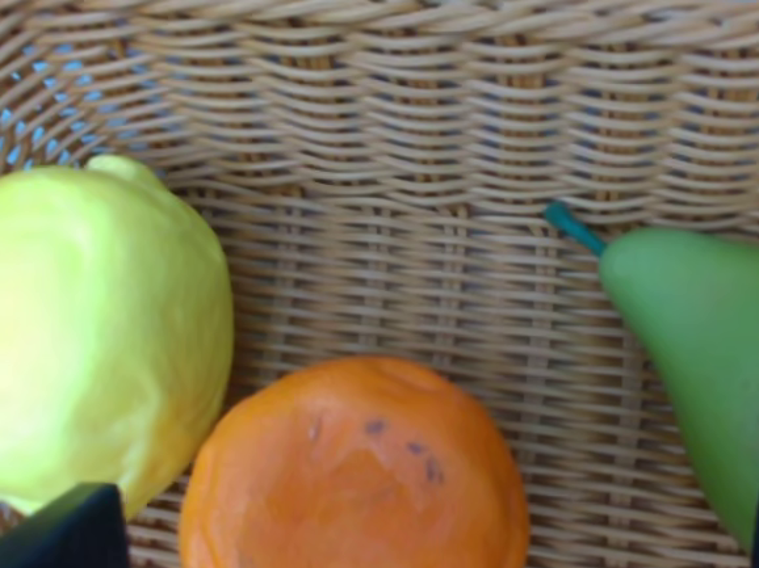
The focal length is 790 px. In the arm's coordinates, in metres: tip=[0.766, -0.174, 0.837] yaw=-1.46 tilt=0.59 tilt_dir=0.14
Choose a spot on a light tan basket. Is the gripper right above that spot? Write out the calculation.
Light tan basket: pixel (374, 151)
Spot straight below the gripper: (447, 513)
Gap right in the picture ≈ -0.018 m
Gap up in the picture ≈ 0.091 m
Picture right, in the arm's axes = (cos(yaw), sin(yaw)) = (cos(-1.46), sin(-1.46)) = (0.111, -0.994)
Picture up, in the arm's axes = (-sin(yaw), cos(yaw)) = (0.994, 0.111)
Move = gap right · picture right + gap up · picture up = -0.018 · (0.111, -0.994) + 0.091 · (0.994, 0.111) = (0.088, 0.028) m
Goal = tip + move = (0.766, -0.174) + (0.088, 0.028) = (0.854, -0.146) m
Distance to move = √(0.088² + 0.028²) = 0.092 m
Lined up (within 0.02 m)? 0.092 ≥ 0.02, so no
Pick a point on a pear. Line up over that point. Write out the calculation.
Pear: pixel (737, 320)
Spot straight below the gripper: (447, 513)
Gap right in the picture ≈ 0.055 m
Gap up in the picture ≈ 0.035 m
Picture right, in the arm's axes = (cos(yaw), sin(yaw)) = (cos(-1.46), sin(-1.46)) = (0.111, -0.994)
Picture up, in the arm's axes = (-sin(yaw), cos(yaw)) = (0.994, 0.111)
Move = gap right · picture right + gap up · picture up = 0.055 · (0.111, -0.994) + 0.035 · (0.994, 0.111) = (0.041, -0.051) m
Goal = tip + move = (0.766, -0.174) + (0.041, -0.051) = (0.807, -0.225) m
Distance to move = √(0.041² + (-0.051)²) = 0.065 m
Lined up before the move (within 0.02 m)? 0.065 ≥ 0.02, so no
